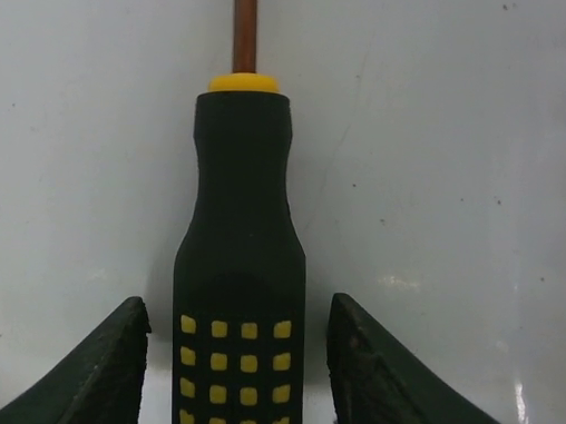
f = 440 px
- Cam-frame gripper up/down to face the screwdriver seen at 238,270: up
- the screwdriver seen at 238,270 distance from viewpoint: 74 mm
